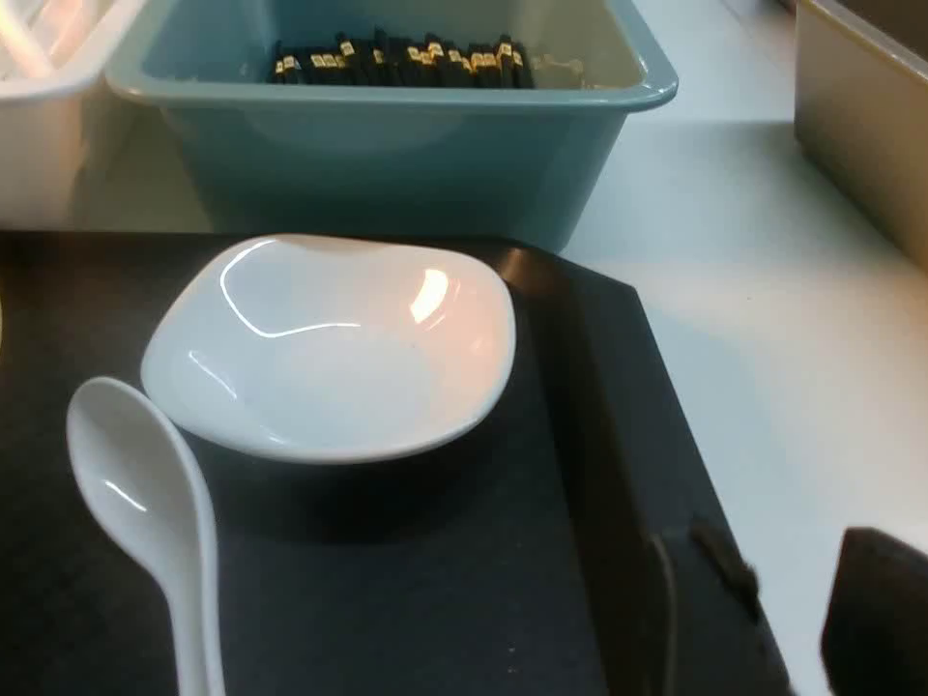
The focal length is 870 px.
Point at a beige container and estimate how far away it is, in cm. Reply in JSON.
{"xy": [924, 164], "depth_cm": 38.9}
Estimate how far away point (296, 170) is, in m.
0.374
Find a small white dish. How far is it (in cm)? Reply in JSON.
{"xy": [333, 359], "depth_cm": 32.9}
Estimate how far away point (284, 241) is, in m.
0.358
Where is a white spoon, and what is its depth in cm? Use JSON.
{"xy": [140, 492], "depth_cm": 27.3}
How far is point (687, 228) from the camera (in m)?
0.436
